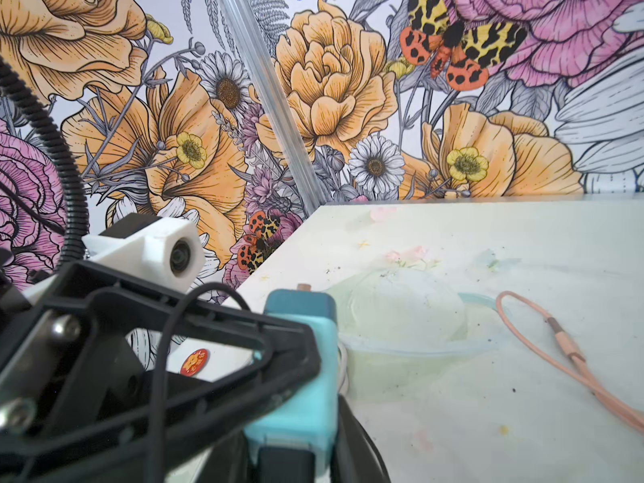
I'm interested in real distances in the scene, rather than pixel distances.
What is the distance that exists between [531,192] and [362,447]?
51.1cm

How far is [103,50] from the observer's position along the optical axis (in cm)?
40.0

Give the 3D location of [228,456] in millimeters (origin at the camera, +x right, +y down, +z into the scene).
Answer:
(-22, 47, 59)

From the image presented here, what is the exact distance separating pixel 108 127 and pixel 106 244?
41.2cm

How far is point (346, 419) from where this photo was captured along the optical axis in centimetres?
7.1

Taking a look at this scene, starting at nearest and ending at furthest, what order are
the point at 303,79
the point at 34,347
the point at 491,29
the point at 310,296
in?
the point at 34,347, the point at 310,296, the point at 491,29, the point at 303,79

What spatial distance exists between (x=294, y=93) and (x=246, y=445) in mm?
650

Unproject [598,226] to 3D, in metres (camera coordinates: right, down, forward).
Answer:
(0.309, -0.015, 0.347)

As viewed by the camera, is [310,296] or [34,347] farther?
[310,296]

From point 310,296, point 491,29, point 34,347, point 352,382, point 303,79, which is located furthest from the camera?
point 303,79

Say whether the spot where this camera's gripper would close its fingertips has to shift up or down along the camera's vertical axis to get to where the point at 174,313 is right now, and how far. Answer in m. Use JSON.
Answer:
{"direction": "up", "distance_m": 0.036}

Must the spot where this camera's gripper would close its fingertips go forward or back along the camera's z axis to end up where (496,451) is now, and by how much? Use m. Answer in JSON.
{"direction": "forward", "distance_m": 0.121}

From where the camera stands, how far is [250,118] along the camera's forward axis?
0.599 metres

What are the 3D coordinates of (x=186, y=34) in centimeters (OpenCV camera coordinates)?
(-25.1, -35.7, 49.1)

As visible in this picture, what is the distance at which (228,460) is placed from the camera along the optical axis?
58 millimetres

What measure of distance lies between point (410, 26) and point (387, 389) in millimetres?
458

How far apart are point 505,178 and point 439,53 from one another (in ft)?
0.671

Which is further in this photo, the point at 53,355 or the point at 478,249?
the point at 478,249

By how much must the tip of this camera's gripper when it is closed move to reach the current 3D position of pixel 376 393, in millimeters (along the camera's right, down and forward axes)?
(66, 88, 183)

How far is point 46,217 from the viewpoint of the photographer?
0.359 meters

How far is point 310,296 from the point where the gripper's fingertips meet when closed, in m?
0.038

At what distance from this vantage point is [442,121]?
1.547ft

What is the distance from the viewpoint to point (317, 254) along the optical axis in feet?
1.704

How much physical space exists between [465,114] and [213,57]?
0.466 meters

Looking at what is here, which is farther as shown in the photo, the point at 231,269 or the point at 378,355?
the point at 231,269

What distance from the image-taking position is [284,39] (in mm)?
548

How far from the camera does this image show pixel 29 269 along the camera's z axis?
34.8 cm
